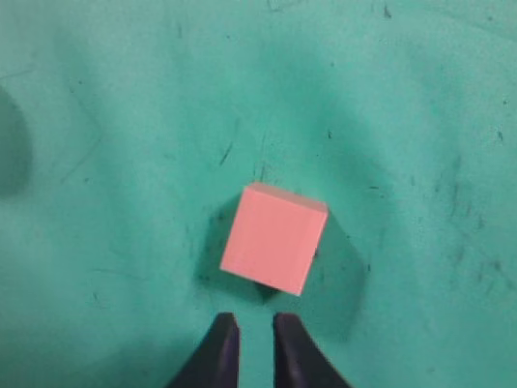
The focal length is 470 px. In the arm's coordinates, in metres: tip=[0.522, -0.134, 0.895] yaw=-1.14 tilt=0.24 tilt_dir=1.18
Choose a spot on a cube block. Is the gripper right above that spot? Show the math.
Cube block: pixel (273, 237)
Where the gripper would land: (271, 256)
Error right in the image ≈ 0.001 m
Error up in the image ≈ 0.006 m
Image right, in the arm's axes = (cos(yaw), sin(yaw)) = (cos(-1.14), sin(-1.14)) = (0.418, -0.909)
Image up, in the arm's axes = (-sin(yaw), cos(yaw)) = (0.909, 0.418)
Move = error right · image right + error up · image up = 0.001 · (0.418, -0.909) + 0.006 · (0.909, 0.418) = (0.006, 0.002) m
Target = tip + move = (0.522, -0.134) + (0.006, 0.002) = (0.528, -0.132) m
Length of the move = √(0.006² + 0.002²) = 0.006 m
Lined up (within 0.02 m)? 0.006 < 0.02, so yes
